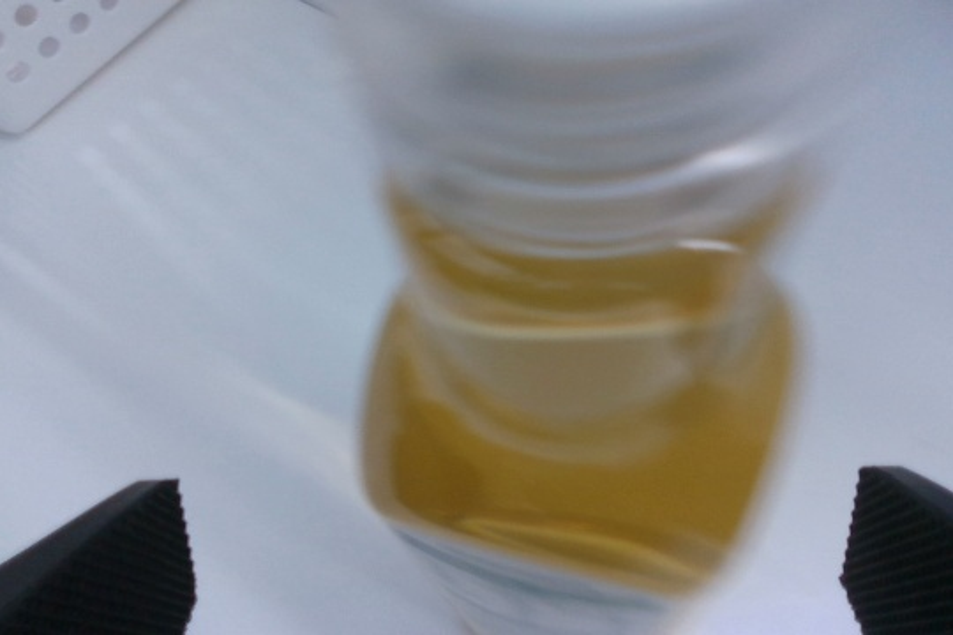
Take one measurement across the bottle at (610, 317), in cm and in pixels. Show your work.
Physical size ~ 12.9 cm
Opposite edges: (387, 317), (791, 317)
Size in pixels = 791 - 387 = 404 px
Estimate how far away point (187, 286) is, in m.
0.268
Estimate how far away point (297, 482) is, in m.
0.230
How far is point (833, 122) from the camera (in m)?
0.292
